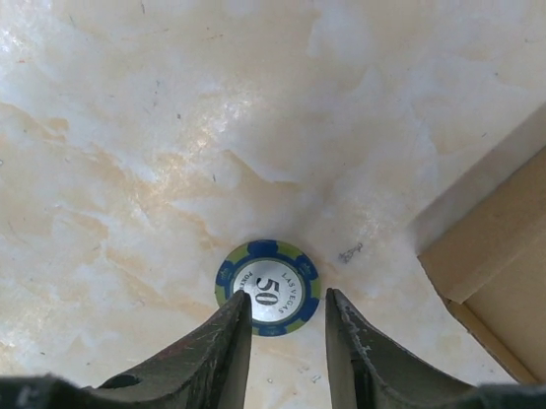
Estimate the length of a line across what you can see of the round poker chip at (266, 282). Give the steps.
True size ≈ 4.0 cm
Edge pixels: (231, 253), (309, 318)
Apparent size = √((309 - 231)² + (318 - 253)²) = 102 px
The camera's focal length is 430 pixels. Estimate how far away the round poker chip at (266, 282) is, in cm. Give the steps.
Depth = focal length × true size / apparent size = 430 × 4.0 / 102 = 16.9 cm
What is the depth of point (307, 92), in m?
0.14
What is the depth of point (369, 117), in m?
0.14
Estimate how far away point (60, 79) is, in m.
0.14
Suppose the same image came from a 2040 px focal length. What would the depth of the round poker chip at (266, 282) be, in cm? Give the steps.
Depth = focal length × true size / apparent size = 2040 × 4.0 / 102 = 80.0 cm
